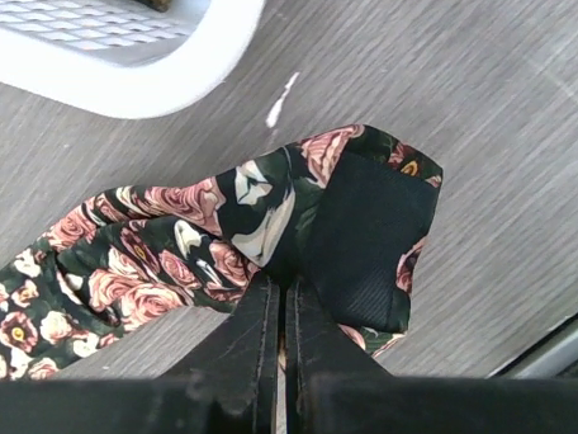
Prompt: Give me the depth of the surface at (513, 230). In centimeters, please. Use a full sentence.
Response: The camera sees the surface at (513, 230) at a depth of 22.8 cm.

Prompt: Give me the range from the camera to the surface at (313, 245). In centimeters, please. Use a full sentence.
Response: The range from the camera to the surface at (313, 245) is 13.8 cm.

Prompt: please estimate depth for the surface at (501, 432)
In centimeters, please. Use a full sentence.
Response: From the lens, the surface at (501, 432) is about 3.2 cm away.

